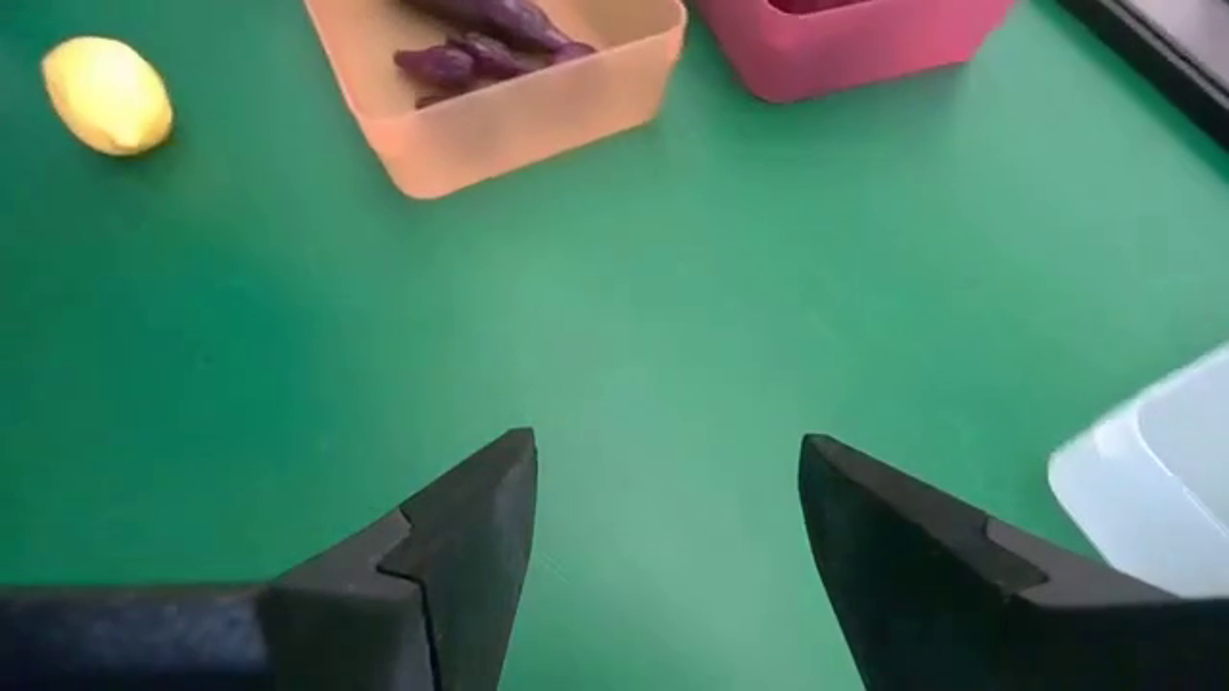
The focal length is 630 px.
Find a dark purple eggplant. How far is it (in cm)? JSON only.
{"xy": [436, 66], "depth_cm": 38.4}
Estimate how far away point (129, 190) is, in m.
0.354
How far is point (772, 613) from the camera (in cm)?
26.3
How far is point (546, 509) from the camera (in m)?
0.280
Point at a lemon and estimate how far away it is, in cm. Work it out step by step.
Position in the image: (104, 85)
Endpoints: (68, 124), (148, 65)
Size in the image = √((148 − 68)² + (124 − 65)²) = 99 px
Physical size ≈ 5.2 cm
Depth = focal length × physical size ÷ size in the image = 630 × 5.2 ÷ 99 = 33.1 cm
